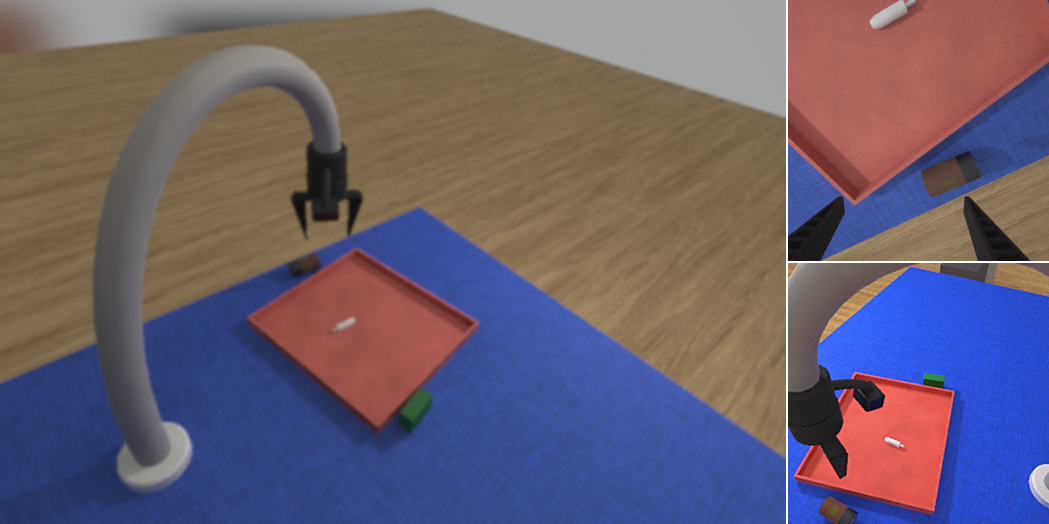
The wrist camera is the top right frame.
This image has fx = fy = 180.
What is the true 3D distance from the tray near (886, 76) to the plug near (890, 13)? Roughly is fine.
2in
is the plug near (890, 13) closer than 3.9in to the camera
no
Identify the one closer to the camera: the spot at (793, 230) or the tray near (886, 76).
the tray near (886, 76)
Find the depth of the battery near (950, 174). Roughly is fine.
8in
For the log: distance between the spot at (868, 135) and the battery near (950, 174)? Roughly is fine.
4in
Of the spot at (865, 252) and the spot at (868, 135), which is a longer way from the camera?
the spot at (865, 252)
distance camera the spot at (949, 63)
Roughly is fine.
8in
